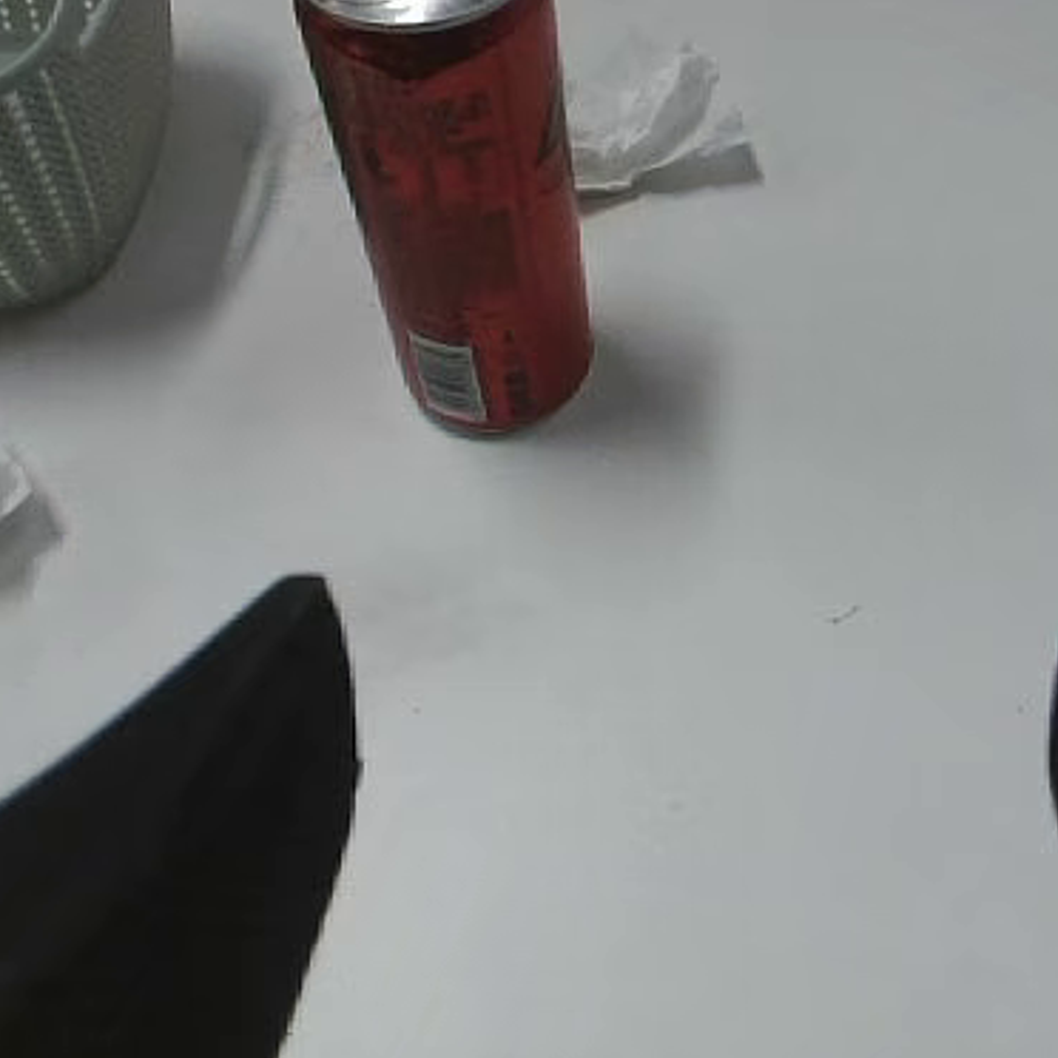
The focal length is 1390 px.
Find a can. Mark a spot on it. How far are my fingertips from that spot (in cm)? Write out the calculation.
Where the fingertips would meet: pixel (712, 684), depth ≈ 12.1 cm
Can: pixel (450, 160), depth ≈ 31.5 cm
Ahead = object depth - fingertip depth = 31.5 - 12.1 = 19.4 cm
Right of the fingertips ≈ -6.1 cm
Down from the fingertips ≈ -7.8 cm
Straight-line distance = √(ahead² + right² + down²) = √(19.4² + (-6.1)² + (-7.8)²) = 21.8 cm
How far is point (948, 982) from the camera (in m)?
0.305
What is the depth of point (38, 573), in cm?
37.2
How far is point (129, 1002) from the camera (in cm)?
7.6
